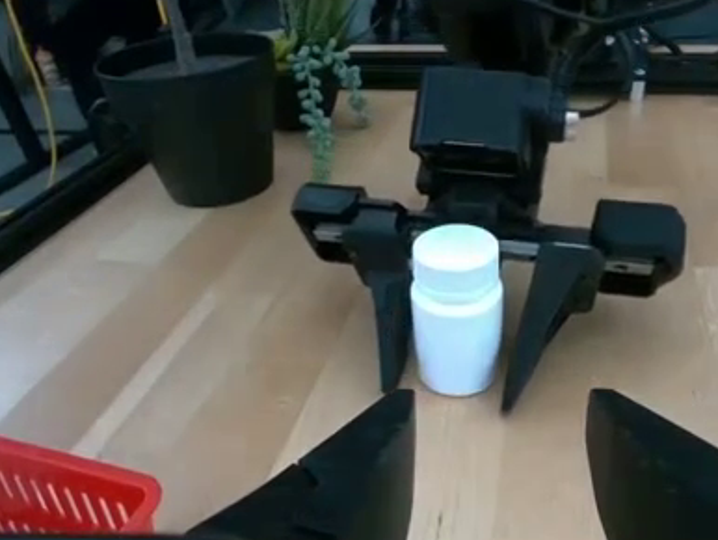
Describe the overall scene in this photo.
A black robot gripper faces the camera on a light wooden surface, with a white bottle standing between its fingers. Potted plants sit behind it to the left, and part of a red plastic basket shows in the lower left corner. The dark jaws of the camera's own gripper reach in from the bottom edge.
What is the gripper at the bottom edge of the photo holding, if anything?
It isn't holding anything; its jaws are open and empty.
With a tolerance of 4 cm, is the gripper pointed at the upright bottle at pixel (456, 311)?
Yes
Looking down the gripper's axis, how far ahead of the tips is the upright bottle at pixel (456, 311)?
~13.7 cm
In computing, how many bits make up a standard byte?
Eight bits
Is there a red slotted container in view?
Yes, part of one is visible in the lower left corner.
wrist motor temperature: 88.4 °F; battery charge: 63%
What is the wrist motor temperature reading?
The wrist motor temperature is 88.4 °F.
